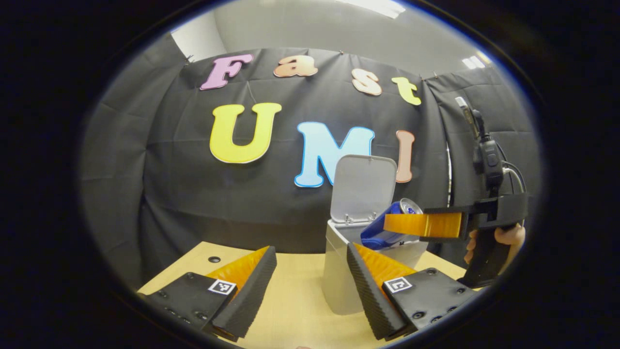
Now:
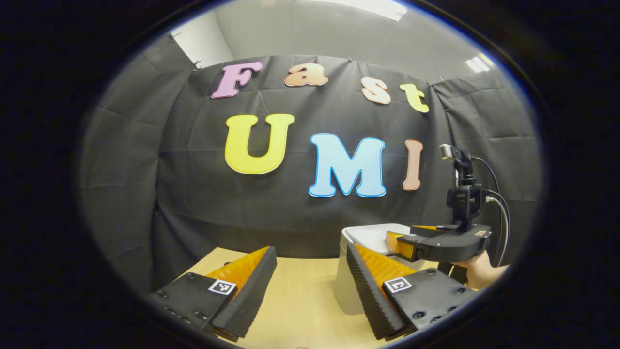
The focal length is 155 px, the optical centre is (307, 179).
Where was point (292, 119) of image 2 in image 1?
[279, 108]
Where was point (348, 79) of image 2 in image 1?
[338, 70]
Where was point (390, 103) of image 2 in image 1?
[381, 94]
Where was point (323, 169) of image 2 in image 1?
[310, 158]
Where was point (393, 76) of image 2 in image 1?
[385, 69]
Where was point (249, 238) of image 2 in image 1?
[234, 231]
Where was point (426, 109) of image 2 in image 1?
[418, 102]
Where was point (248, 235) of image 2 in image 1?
[233, 228]
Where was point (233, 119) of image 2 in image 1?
[220, 109]
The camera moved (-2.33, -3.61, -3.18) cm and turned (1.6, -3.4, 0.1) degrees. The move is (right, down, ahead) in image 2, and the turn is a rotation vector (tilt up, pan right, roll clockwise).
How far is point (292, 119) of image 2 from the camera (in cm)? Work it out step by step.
Same point in image 1: (279, 108)
Lens distortion: too large to triangulate
Depth by eye ≈ 76.8 cm
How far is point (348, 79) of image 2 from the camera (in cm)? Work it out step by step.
Same point in image 1: (338, 70)
Lens distortion: too large to triangulate
Depth by eye ≈ 80.5 cm
